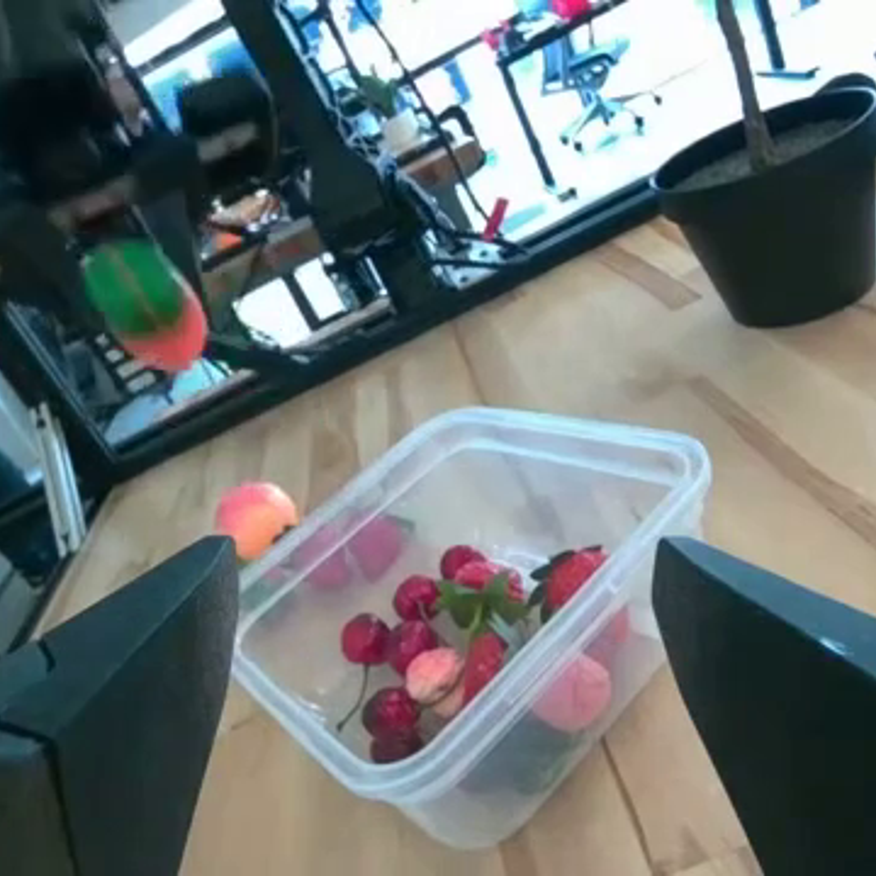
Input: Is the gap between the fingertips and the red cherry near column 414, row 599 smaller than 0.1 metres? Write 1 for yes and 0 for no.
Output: 0
